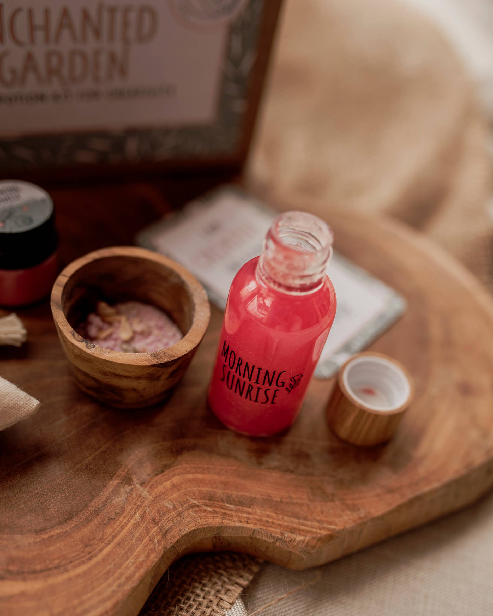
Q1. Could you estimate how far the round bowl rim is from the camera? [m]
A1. 0.316 metres.

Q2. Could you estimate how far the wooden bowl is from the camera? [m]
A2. 0.364 metres.

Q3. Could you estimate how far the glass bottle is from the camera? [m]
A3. 0.311 metres.

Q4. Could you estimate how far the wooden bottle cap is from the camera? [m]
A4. 0.375 metres.

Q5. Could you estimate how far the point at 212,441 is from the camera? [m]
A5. 0.352 metres.

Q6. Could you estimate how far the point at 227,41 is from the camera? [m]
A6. 0.419 metres.

